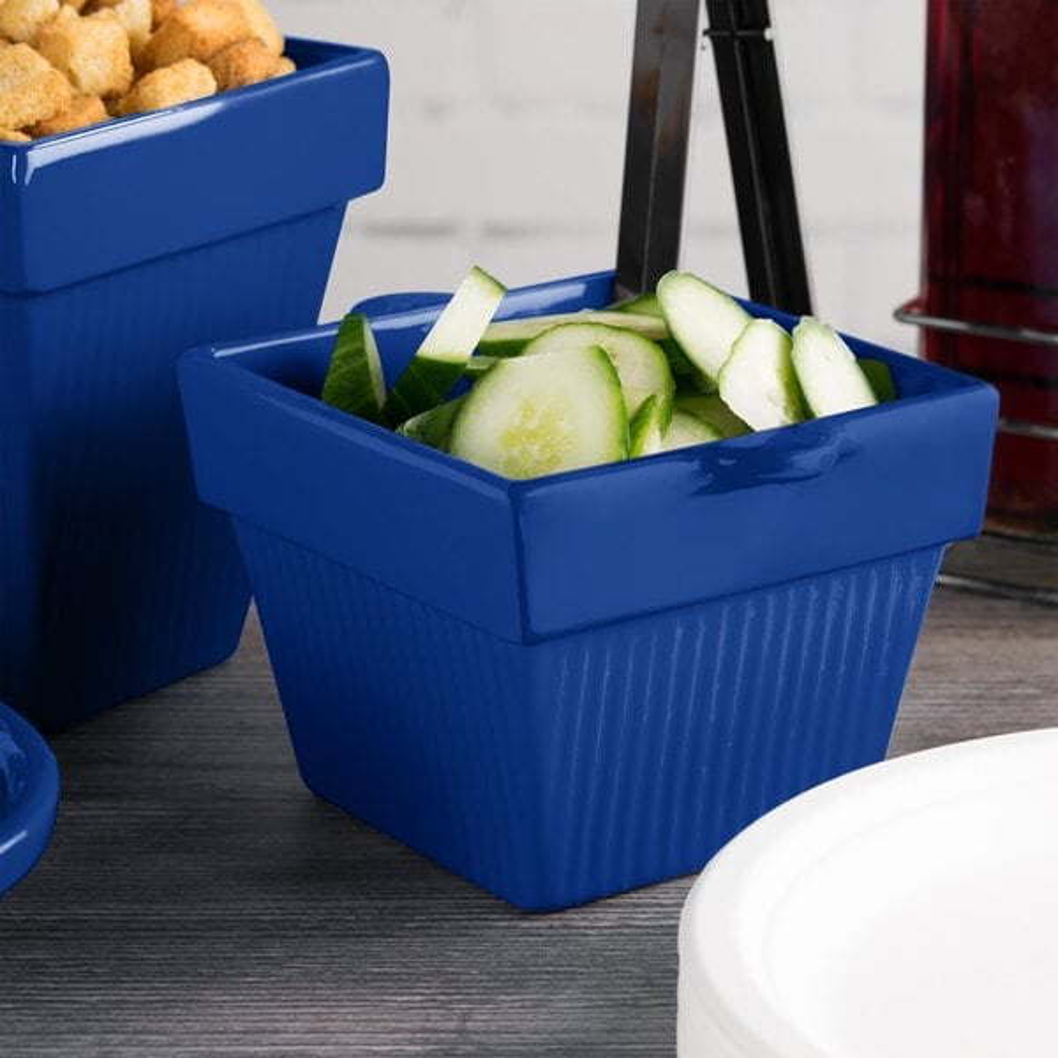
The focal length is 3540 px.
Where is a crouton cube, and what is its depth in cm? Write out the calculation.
Location: (170, 87)
Edge pixels: (119, 104), (210, 73)
Apparent span = √((210 - 119)² + (104 - 73)²) = 96 px
Actual span ≈ 2.6 cm
Distance from the camera = focal length × actual span / apparent span = 3540 × 2.6 / 96 = 95.9 cm
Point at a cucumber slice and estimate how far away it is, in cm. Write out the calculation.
Location: (536, 325)
Edge pixels: (482, 337), (662, 320)
Apparent span = √((662 - 482)² + (337 - 320)²) = 181 px
Actual span ≈ 4.6 cm
Distance from the camera = focal length × actual span / apparent span = 3540 × 4.6 / 181 = 90.0 cm
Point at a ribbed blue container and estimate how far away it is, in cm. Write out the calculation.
Location: (584, 612)
Edge pixels: (260, 598), (916, 619)
Apparent span = √((916 - 260)² + (619 - 598)²) = 656 px
Actual span ≈ 15.8 cm
Distance from the camera = focal length × actual span / apparent span = 3540 × 15.8 / 656 = 85.3 cm
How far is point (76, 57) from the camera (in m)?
0.932
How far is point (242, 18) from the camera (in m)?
0.982
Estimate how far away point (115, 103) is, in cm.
95.6
